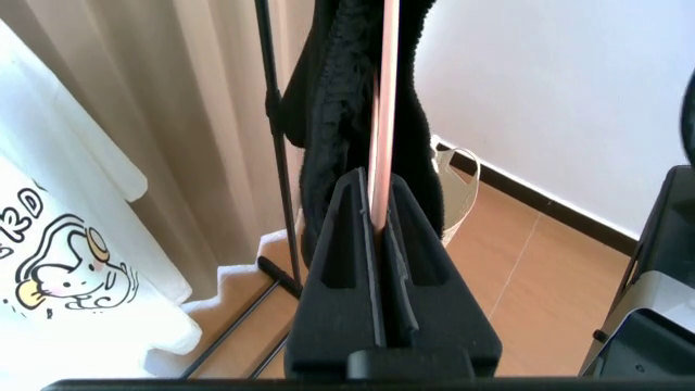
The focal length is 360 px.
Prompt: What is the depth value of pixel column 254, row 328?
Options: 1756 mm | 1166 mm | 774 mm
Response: 1166 mm

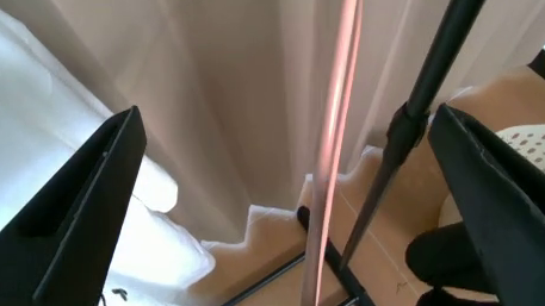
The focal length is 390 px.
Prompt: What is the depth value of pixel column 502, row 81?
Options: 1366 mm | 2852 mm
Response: 1366 mm

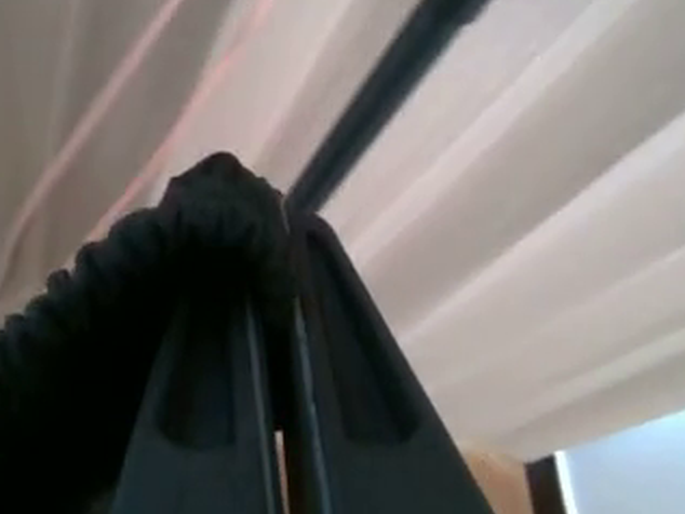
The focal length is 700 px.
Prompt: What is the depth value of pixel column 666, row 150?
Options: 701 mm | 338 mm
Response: 701 mm

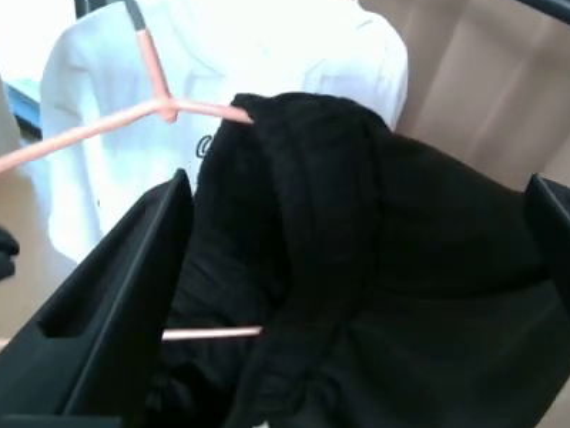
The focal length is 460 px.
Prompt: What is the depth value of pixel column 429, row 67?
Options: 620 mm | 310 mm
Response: 620 mm

